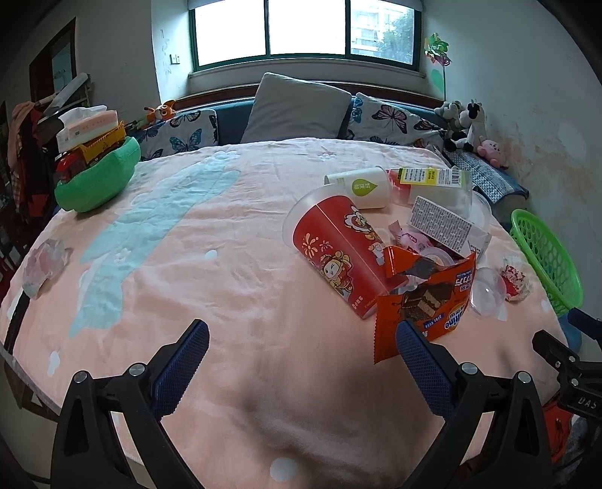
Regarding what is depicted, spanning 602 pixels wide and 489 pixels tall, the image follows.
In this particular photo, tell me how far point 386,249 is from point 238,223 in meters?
0.229

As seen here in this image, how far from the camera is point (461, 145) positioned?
39.79 inches

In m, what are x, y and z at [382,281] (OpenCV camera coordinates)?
(0.066, 0.020, 0.180)

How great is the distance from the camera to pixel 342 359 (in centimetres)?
18.7

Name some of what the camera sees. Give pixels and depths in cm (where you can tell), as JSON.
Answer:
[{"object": "orange wrapper", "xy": [421, 300], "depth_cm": 16.2}, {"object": "green fabric bowl", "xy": [97, 176]}, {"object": "crumpled clear wrapper", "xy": [41, 267]}]

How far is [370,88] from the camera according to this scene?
1255 mm

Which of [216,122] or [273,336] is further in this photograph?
[216,122]

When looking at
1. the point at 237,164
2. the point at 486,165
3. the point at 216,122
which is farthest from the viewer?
the point at 216,122

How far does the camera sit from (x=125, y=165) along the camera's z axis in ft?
1.255

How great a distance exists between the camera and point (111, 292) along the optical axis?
0.239 metres

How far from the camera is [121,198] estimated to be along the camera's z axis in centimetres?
42.1

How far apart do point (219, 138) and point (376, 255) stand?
1.323 metres

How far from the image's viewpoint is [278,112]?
41.08 inches

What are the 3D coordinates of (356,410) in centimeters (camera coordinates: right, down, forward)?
(4.5, 12.4, 15.4)

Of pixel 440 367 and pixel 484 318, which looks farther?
pixel 484 318

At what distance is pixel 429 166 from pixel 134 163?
28.90 inches

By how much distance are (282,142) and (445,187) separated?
44.3 cm

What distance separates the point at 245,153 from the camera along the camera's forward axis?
20.75 inches
